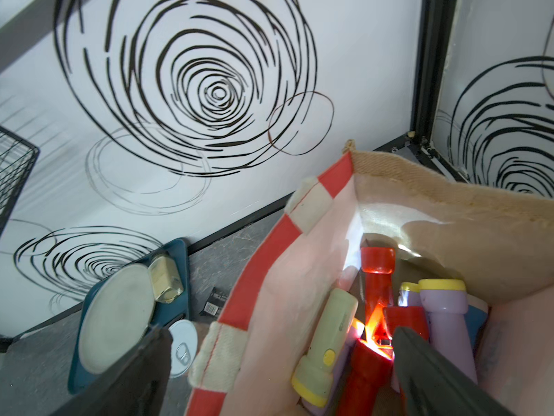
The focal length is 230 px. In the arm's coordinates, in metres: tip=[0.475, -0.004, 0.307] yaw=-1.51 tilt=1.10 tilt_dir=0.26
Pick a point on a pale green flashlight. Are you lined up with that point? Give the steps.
Pale green flashlight: at (311, 377)
Where the gripper would land if lowered vertically: (354, 365)
Error right in the image ≈ -0.047 m
Error up in the image ≈ -0.011 m
Image right, in the arm's axes = (cos(yaw), sin(yaw)) = (cos(-1.51), sin(-1.51)) = (0.061, -0.998)
Image up, in the arm's axes = (-sin(yaw), cos(yaw)) = (0.998, 0.061)
Move = error right × image right + error up × image up = -0.047 × (0.061, -0.998) + (-0.011) × (0.998, 0.061) = (-0.014, 0.046) m
Goal = tip + move = (0.475, -0.004) + (-0.014, 0.046) = (0.461, 0.042) m
Length of the move = √((-0.014)² + 0.046²) = 0.048 m
Lined up (within 0.02 m)? 0.048 ≥ 0.02, so no
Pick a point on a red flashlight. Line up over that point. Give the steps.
Red flashlight: at (369, 361)
Where the gripper would land if lowered vertically: (354, 365)
Error right in the image ≈ 0.018 m
Error up in the image ≈ 0.004 m
Image right, in the arm's axes = (cos(yaw), sin(yaw)) = (cos(-1.51), sin(-1.51)) = (0.061, -0.998)
Image up, in the arm's axes = (-sin(yaw), cos(yaw)) = (0.998, 0.061)
Move = error right × image right + error up × image up = 0.018 × (0.061, -0.998) + 0.004 × (0.998, 0.061) = (0.005, -0.018) m
Goal = tip + move = (0.475, -0.004) + (0.005, -0.018) = (0.480, -0.022) m
Length of the move = √(0.005² + (-0.018)²) = 0.019 m
Lined up already (within 0.02 m)? 0.019 < 0.02, so yes
